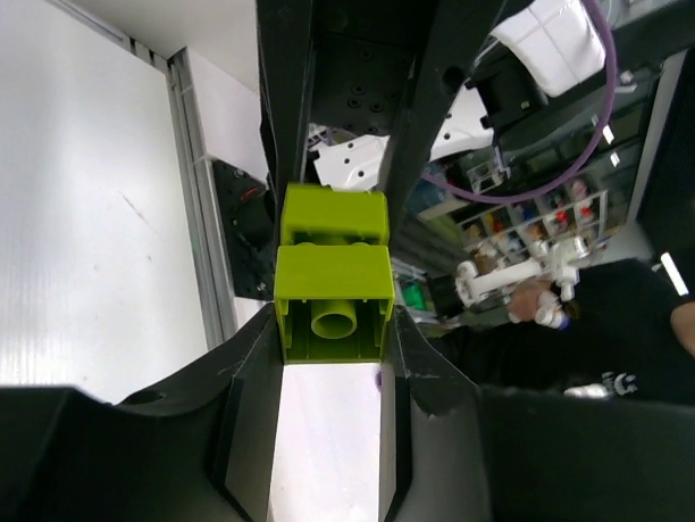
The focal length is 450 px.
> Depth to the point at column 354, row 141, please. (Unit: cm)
I'd say 50.7 cm.
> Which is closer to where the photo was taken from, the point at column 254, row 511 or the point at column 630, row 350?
The point at column 254, row 511 is closer.
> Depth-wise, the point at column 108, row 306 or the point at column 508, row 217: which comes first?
The point at column 108, row 306 is the nearer one.
